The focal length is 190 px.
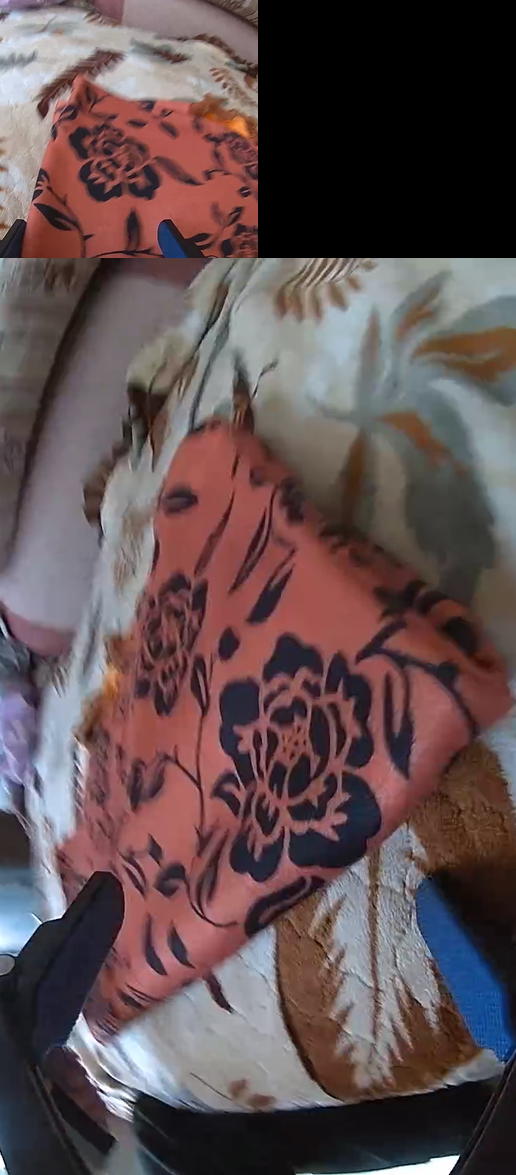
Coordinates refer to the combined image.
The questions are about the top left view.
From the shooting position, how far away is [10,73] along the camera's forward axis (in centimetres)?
23.6

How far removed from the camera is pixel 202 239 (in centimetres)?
12.5

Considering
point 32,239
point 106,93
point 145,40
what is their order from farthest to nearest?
point 145,40, point 106,93, point 32,239

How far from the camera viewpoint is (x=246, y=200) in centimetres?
16.3

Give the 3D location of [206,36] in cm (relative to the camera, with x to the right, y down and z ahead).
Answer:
(24.8, -29.1, 51.4)

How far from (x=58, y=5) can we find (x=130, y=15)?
206 mm

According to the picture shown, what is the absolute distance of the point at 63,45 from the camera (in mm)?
315

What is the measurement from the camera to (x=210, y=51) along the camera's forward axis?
1.697 ft

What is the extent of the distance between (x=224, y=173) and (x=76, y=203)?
14.8 centimetres

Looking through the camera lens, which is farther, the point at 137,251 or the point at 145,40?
the point at 145,40

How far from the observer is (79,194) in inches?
4.80

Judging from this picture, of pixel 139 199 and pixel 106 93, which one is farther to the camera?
pixel 106 93

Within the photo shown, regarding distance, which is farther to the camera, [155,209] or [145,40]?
[145,40]

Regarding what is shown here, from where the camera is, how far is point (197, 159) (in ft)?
0.593

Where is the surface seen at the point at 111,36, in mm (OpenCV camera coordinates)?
(-29, -210, 401)

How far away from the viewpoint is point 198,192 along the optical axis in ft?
0.507

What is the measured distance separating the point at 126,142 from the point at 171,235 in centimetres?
9.5

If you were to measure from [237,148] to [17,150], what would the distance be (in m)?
0.248

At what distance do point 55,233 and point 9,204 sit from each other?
0.056 meters

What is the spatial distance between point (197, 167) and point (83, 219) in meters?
0.115

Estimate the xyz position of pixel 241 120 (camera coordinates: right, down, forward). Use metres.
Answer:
(0.186, -0.024, 0.280)

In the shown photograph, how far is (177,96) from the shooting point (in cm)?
28.8

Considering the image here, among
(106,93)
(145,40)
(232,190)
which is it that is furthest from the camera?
(145,40)
